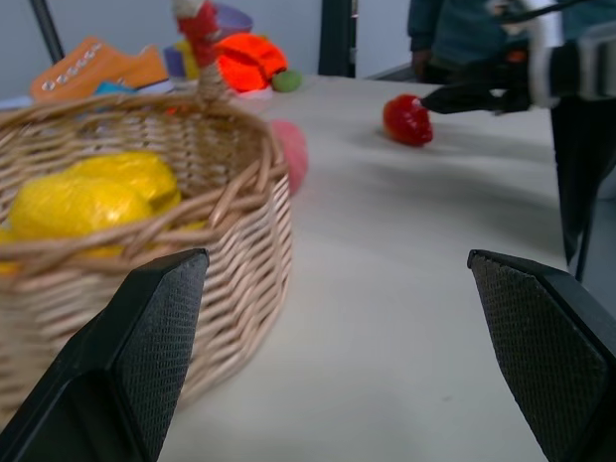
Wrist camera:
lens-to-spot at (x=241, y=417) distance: 17.9 centimetres.
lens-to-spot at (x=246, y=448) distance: 16.7 centimetres.
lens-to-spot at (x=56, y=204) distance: 19.1 centimetres.
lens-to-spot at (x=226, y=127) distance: 25.9 centimetres.
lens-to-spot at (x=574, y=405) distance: 6.2 centimetres.
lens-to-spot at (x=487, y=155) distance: 43.3 centimetres.
